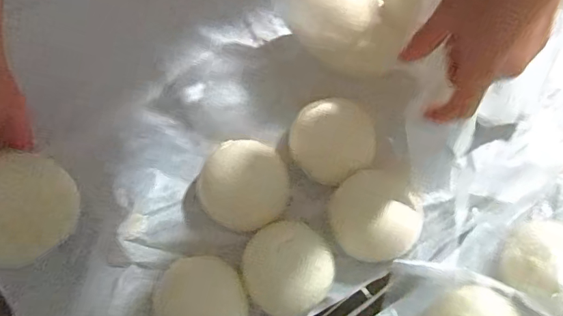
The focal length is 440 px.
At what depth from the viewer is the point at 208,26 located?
1.673 ft

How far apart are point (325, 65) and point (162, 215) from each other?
0.224 m

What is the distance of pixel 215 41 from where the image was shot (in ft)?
1.656

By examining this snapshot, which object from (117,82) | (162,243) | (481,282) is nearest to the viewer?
(481,282)

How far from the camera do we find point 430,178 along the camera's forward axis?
0.362 metres

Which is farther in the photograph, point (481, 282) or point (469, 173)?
point (469, 173)

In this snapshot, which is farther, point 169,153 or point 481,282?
point 169,153

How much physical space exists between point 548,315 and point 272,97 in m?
0.328

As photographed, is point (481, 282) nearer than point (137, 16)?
Yes

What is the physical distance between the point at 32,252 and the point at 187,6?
31.2cm

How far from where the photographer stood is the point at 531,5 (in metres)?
0.277

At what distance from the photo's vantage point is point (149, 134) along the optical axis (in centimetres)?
46.4

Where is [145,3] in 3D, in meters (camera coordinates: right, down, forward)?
(-0.152, -0.172, 0.519)

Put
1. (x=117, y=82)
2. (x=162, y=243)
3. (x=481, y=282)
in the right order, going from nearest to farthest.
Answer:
(x=481, y=282) < (x=162, y=243) < (x=117, y=82)

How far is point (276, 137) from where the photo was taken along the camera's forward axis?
0.469m

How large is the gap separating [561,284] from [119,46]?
493 millimetres

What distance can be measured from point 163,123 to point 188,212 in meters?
0.096

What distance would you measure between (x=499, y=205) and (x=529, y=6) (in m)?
0.225

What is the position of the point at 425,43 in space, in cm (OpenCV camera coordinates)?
(10.5, -8.3, 32.5)

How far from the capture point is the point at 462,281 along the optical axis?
403 mm

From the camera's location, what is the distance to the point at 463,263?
0.422 metres

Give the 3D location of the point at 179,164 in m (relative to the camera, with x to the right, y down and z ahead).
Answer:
(-0.104, 0.008, 0.461)

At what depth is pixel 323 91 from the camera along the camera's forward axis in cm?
46.0
